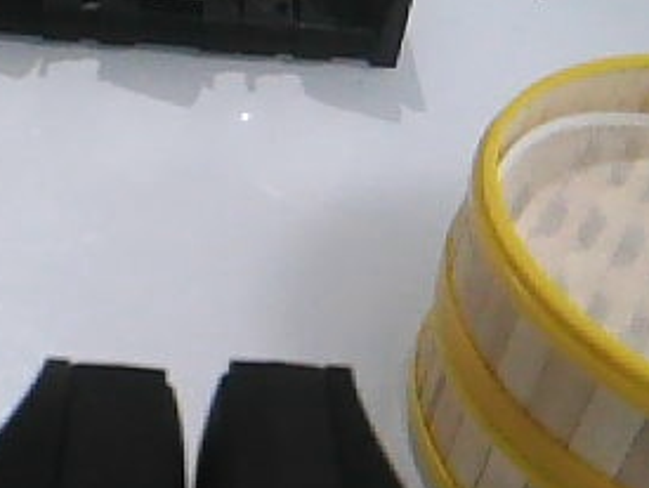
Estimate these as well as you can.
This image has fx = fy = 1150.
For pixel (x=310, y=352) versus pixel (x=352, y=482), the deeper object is pixel (x=310, y=352).
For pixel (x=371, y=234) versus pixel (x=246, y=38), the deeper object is pixel (x=246, y=38).
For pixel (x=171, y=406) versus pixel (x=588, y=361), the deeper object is pixel (x=588, y=361).
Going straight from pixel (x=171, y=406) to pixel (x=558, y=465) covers 32.4 centimetres.
